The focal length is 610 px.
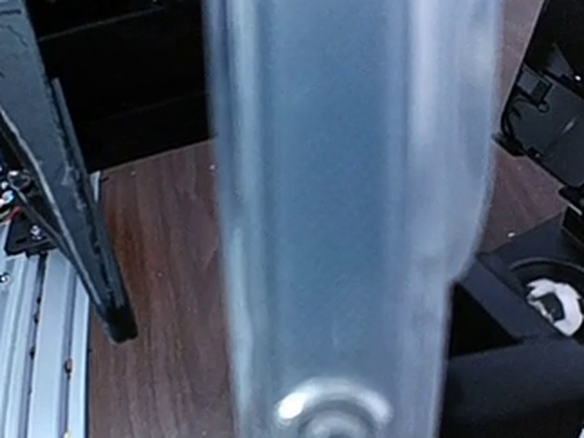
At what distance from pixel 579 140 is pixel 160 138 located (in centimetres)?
19.6

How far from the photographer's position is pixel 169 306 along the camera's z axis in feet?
1.305

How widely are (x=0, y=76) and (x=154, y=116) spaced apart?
2.41 inches

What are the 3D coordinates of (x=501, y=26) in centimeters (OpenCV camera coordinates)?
(22.1, -20.7, 60.7)

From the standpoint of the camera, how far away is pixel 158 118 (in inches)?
6.87

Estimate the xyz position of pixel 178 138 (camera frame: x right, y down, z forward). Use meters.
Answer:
(-0.034, -0.024, 0.181)

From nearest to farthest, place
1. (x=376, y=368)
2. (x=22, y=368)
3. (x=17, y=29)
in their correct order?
(x=376, y=368), (x=17, y=29), (x=22, y=368)

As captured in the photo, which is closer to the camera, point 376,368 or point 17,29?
point 376,368

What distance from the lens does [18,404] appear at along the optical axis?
0.355 m

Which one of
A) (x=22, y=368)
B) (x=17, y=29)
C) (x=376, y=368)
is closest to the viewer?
(x=376, y=368)

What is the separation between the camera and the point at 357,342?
0.042 m

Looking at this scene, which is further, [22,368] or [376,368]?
[22,368]

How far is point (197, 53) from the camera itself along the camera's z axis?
6.63 inches

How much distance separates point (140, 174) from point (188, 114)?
356mm

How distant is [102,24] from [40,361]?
29.4cm

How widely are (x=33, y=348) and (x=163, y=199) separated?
0.158 m

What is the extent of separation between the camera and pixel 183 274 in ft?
1.373

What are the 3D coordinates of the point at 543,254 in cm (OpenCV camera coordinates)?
(15.6, 2.1, 35.9)

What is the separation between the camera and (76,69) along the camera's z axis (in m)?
0.157

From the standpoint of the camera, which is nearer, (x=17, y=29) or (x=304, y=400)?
(x=304, y=400)

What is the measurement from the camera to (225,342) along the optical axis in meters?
0.367

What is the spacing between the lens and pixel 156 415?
336 mm
